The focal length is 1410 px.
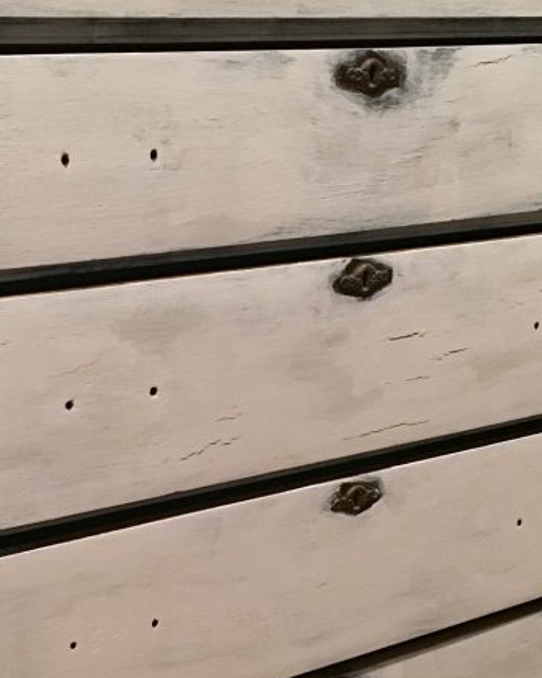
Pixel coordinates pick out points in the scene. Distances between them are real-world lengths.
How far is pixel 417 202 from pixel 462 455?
24cm

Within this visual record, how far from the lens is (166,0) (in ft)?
3.34

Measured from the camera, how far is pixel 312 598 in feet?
3.96

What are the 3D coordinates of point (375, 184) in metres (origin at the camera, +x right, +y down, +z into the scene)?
(0.09, -0.13, 1.18)

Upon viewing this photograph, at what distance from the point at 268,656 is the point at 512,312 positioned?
384 mm

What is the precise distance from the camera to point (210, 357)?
3.58 ft

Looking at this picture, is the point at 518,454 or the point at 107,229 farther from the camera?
the point at 518,454

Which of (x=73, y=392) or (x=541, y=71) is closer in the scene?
(x=73, y=392)

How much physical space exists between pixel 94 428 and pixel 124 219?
0.15m

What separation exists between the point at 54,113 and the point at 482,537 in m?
0.60

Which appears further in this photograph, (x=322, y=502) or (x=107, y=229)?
(x=322, y=502)

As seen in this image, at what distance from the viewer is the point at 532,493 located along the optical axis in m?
1.36

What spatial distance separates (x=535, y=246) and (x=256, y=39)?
35cm

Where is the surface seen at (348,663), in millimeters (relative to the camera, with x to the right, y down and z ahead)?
(72, 298, 1279)

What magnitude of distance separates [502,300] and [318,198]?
238 mm

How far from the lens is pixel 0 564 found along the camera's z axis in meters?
1.01

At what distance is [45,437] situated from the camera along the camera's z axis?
1.01 m

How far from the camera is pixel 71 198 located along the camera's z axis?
991 millimetres

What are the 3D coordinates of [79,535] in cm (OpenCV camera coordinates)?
(-15, 15, 106)

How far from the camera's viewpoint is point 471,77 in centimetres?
122

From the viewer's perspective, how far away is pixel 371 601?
1.25 m
